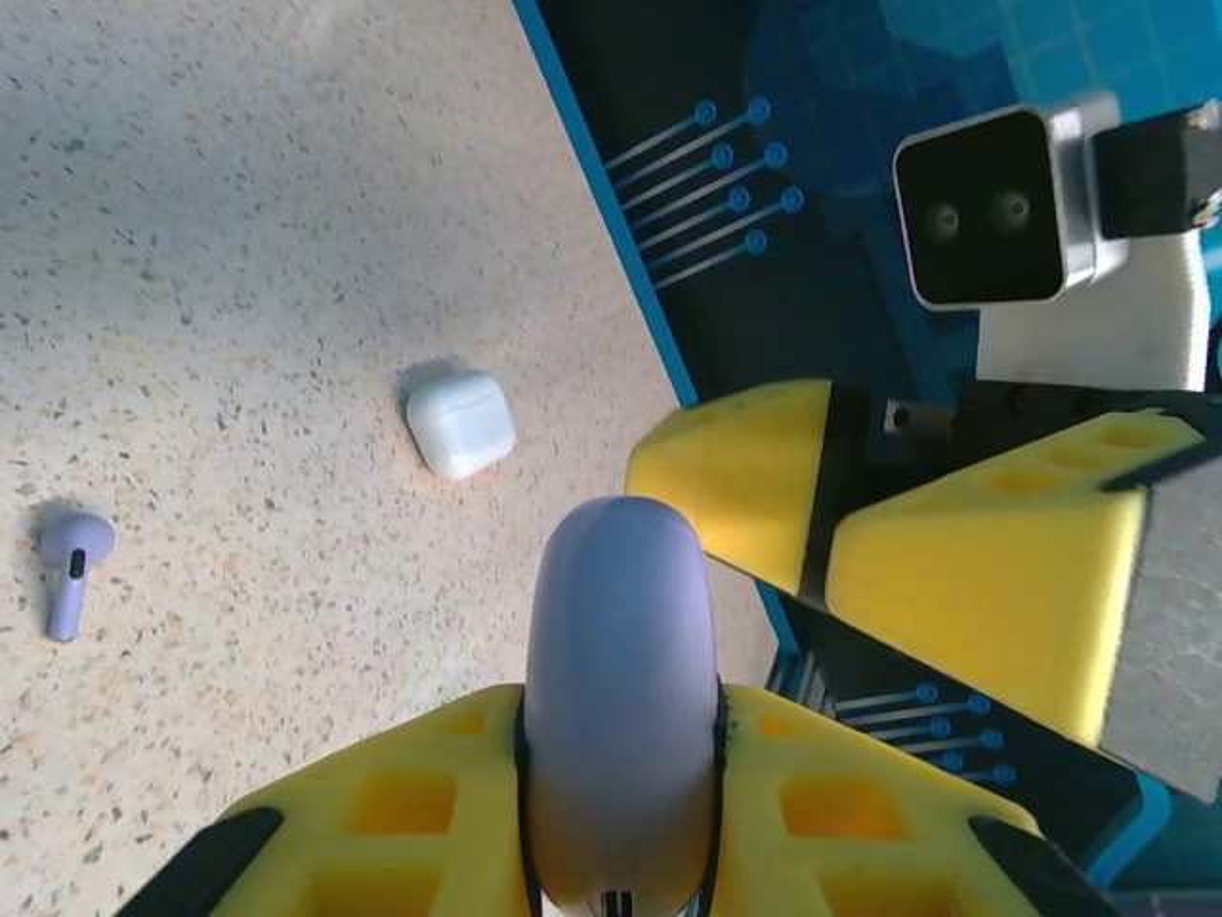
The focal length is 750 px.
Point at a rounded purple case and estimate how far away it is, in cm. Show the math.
Location: (621, 631)
Endpoints: (522, 706), (722, 706)
Apparent size = 722 − 522 = 200 px
Actual size ≈ 2.0 cm
Distance = focal length × actual size / apparent size = 750 × 2.0 / 200 = 7.5 cm
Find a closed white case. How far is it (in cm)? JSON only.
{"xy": [459, 421], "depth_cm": 32.5}
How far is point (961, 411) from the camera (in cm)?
18.2
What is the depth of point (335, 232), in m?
0.323
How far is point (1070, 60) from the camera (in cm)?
49.5
